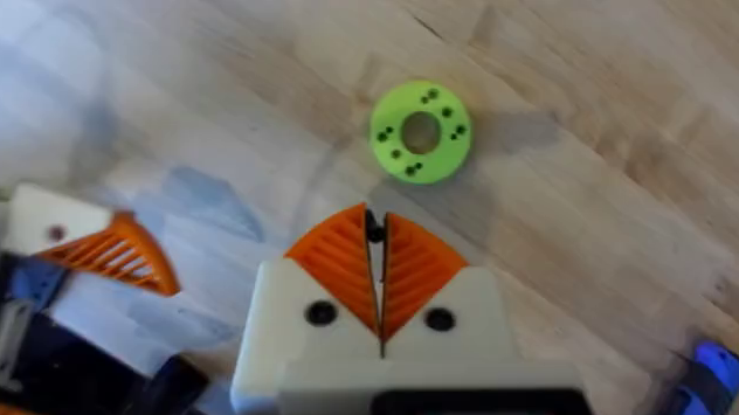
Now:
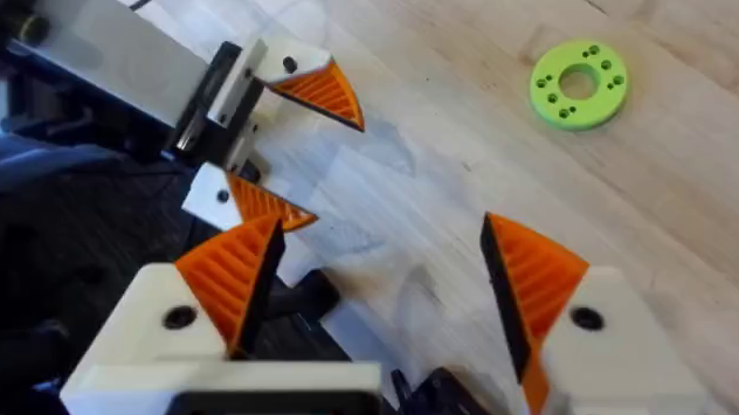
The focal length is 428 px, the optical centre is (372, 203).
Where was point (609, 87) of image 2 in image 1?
[453, 137]
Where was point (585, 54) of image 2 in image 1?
[424, 99]
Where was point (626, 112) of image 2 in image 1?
[471, 156]
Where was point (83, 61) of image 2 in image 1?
out of view
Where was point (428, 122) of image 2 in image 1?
[265, 182]
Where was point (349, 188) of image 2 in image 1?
[188, 266]
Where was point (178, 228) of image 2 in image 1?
hidden
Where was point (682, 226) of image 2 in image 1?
[527, 265]
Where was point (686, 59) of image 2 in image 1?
[526, 93]
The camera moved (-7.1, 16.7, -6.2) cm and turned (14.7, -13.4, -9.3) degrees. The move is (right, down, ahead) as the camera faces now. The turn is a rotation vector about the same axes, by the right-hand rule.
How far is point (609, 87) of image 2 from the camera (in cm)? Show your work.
In image 1: (453, 137)
Lens distortion: small
Corrected for the turn = (453, 137) rotated by (-14.7, 13.4, 9.3) degrees = (565, 270)
Shift in y = 270 - 87 = 183 px
Pixels from centre = 270 - 203 = 67 px
Depth = (focal length × move down - pixels from centre × move ahead) / shift = (428 × 16.7 - 67 × (-6.2)) / 183 = (7147.6 - (-415.4)) / 183 = 7563 / 183 = 41.3 cm
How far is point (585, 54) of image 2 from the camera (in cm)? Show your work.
In image 1: (424, 99)
Lens distortion: small
Corrected for the turn = (424, 99) rotated by (-14.7, 13.4, 9.3) degrees = (536, 226)
Shift in y = 226 - 54 = 172 px
Pixels from centre = 226 - 203 = 23 px
Depth = (focal length × move down - pixels from centre × move ahead) / shift = (428 × 16.7 - 23 × (-6.2)) / 172 = (7147.6 - (-142.6)) / 172 = 7290.2 / 172 = 42.4 cm
